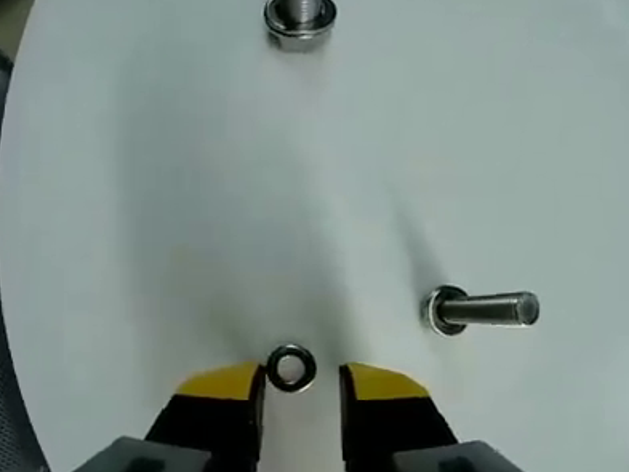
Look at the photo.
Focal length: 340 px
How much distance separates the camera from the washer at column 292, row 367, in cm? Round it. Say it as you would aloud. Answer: Thirteen centimetres.
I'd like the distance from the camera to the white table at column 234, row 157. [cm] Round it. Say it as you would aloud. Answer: Fourteen centimetres.
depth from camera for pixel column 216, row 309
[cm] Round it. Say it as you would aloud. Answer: Thirteen centimetres.
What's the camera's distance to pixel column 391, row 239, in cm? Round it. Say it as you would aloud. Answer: Fourteen centimetres.
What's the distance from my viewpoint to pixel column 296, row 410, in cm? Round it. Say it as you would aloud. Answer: Twelve centimetres.
